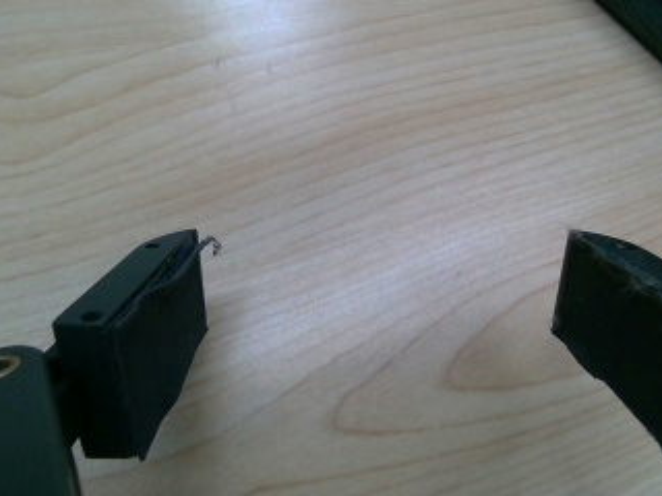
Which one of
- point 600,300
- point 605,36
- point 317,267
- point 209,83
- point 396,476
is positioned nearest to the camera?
point 600,300

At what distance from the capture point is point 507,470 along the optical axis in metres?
0.102

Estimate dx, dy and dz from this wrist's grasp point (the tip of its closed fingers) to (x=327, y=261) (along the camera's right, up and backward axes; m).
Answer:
(-0.012, 0.004, -0.009)

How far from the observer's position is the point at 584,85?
6.53 inches

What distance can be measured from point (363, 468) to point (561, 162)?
0.114 metres

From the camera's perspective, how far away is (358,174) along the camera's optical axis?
0.448 ft

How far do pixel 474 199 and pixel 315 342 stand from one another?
0.217 ft

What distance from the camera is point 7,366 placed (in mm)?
64

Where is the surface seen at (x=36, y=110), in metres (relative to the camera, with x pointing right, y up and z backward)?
(-0.090, 0.042, -0.136)

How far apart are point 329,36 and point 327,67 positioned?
0.65 inches

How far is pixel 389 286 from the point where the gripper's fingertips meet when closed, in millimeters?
10

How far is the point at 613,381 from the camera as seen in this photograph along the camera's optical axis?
0.077 metres

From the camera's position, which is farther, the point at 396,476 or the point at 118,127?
the point at 118,127

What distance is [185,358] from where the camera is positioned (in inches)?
3.30

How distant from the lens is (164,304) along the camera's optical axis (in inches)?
2.98

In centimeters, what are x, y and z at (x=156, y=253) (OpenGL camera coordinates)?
(-3.2, -0.1, -8.2)

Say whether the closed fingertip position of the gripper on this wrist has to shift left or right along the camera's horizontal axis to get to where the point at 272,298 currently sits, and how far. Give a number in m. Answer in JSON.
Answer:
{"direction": "left", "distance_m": 0.026}

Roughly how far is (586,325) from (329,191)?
0.076m

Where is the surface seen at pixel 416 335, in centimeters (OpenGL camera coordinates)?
(2.2, -2.3, -11.5)

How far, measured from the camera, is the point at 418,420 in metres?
0.106

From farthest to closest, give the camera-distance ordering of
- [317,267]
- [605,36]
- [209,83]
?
1. [605,36]
2. [209,83]
3. [317,267]

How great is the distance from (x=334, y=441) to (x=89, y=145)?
0.108 meters

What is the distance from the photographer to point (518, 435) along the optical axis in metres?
0.106

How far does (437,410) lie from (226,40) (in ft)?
0.453

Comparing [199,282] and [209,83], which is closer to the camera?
[199,282]

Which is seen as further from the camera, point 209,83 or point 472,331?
point 209,83

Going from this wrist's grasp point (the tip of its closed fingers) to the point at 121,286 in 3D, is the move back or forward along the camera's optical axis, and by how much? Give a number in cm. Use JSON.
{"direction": "back", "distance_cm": 4.2}
